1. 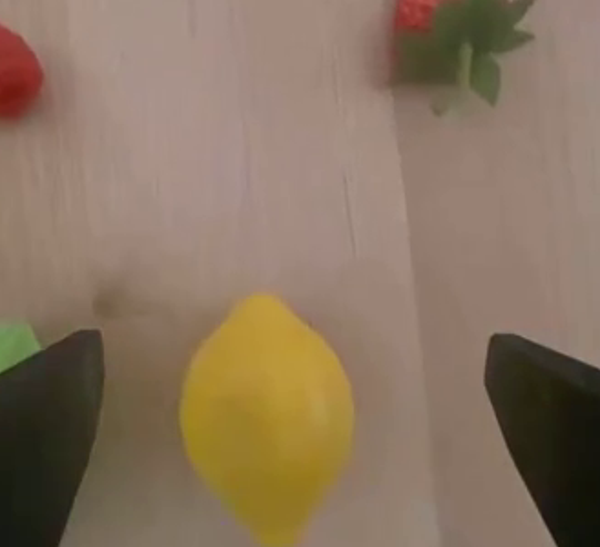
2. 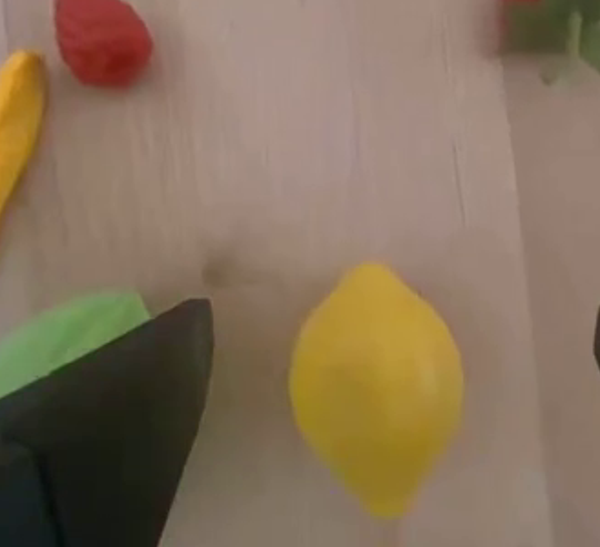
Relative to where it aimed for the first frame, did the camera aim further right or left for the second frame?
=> left
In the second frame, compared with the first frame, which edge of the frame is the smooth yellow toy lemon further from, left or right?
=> left
